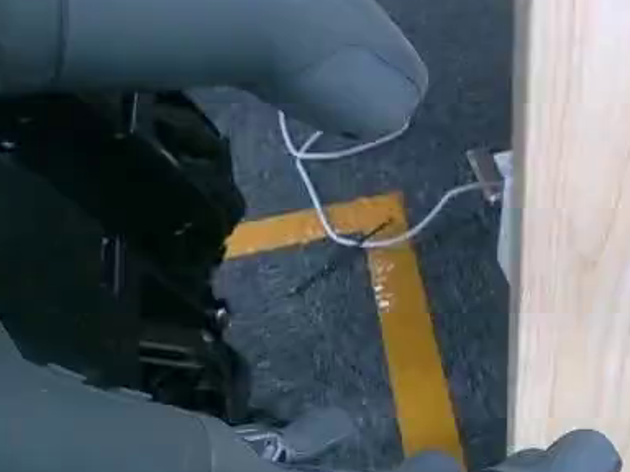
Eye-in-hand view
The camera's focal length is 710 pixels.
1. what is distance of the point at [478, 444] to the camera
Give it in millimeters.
It's about 798 mm away.
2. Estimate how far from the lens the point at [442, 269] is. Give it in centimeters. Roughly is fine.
Close to 98 cm.
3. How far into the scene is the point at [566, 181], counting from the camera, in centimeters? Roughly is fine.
25 cm.
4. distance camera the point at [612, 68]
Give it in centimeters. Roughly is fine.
Depth: 22 cm.
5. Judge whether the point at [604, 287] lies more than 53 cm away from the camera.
no
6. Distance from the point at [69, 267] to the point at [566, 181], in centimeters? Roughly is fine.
About 21 cm.
